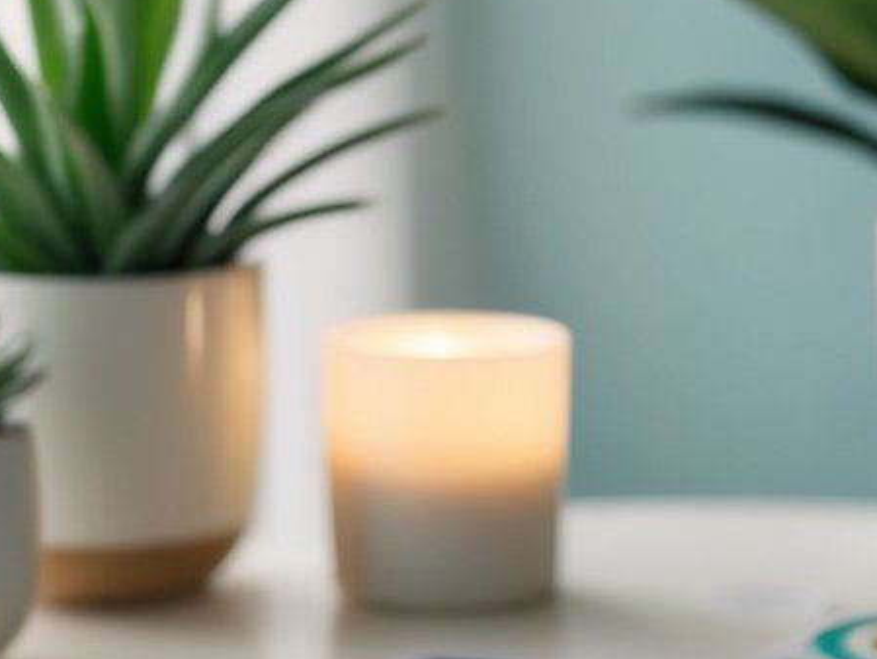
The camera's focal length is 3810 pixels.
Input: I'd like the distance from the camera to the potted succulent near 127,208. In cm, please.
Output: 120.4 cm
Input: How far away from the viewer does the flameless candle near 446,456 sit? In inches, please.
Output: 47.3 in
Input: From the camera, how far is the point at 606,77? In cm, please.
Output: 164.6 cm
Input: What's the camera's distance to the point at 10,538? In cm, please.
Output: 111.5 cm
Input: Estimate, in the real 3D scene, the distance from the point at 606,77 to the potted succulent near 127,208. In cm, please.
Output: 47.2 cm
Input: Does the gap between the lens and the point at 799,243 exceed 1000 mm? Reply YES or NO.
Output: YES
